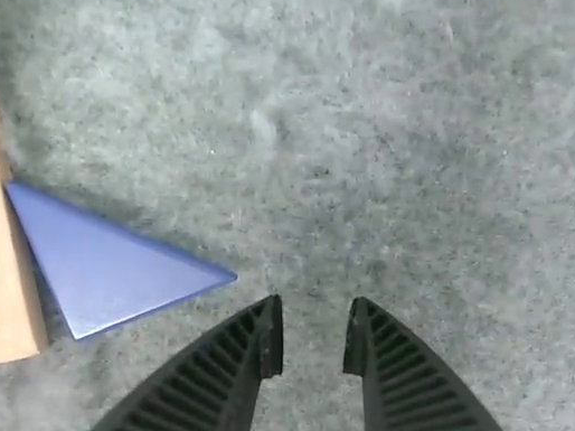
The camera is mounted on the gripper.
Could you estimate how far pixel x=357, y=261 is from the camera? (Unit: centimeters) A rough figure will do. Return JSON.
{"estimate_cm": 15}
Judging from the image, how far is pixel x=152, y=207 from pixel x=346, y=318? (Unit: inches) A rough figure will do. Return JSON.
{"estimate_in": 3}
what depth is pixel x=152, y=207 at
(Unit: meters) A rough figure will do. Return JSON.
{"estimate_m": 0.15}
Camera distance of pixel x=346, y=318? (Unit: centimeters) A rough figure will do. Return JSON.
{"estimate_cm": 15}
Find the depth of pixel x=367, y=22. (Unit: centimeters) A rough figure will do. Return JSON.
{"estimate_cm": 16}
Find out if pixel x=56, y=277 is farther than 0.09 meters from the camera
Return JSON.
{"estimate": true}
